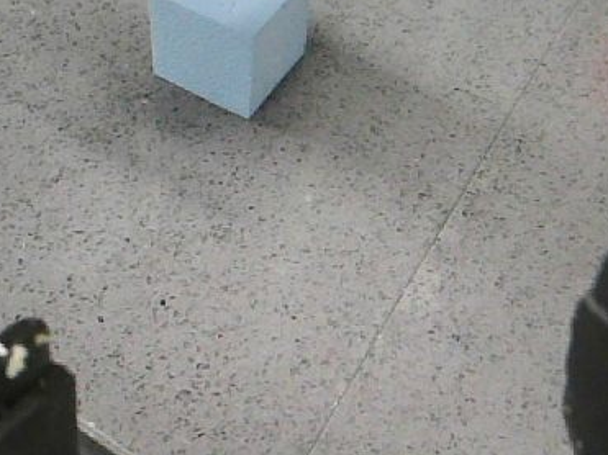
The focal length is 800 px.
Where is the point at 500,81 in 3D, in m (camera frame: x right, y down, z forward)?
(0.110, -0.082, 0.447)

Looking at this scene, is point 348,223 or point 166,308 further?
point 348,223

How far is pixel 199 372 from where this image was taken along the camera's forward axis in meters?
0.336

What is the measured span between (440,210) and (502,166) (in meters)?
0.047

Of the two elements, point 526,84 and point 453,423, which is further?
point 526,84

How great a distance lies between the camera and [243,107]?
1.331 feet

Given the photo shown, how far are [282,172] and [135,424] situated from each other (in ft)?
0.453

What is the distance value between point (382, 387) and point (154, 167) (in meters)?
0.149

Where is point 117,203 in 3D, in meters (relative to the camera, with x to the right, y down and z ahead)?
(-0.087, -0.011, 0.377)

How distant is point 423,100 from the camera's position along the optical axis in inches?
17.05

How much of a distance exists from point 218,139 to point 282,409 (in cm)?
14.1

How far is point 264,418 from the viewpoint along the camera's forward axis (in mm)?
329

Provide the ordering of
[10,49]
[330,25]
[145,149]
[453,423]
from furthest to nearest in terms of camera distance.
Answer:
[330,25], [10,49], [145,149], [453,423]

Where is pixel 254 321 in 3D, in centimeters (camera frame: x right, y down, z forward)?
(-2.1, 4.0, 35.1)

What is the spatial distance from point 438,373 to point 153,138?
177mm

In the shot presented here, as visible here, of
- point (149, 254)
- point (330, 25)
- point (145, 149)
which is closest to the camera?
point (149, 254)

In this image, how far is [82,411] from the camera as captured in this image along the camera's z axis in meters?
0.322

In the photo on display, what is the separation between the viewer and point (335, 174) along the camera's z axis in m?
0.399

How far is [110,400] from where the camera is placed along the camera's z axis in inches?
12.84

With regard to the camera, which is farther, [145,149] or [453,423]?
[145,149]

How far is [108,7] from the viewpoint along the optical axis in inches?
17.64

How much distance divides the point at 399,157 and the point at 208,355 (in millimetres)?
142

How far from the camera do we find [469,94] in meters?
0.439
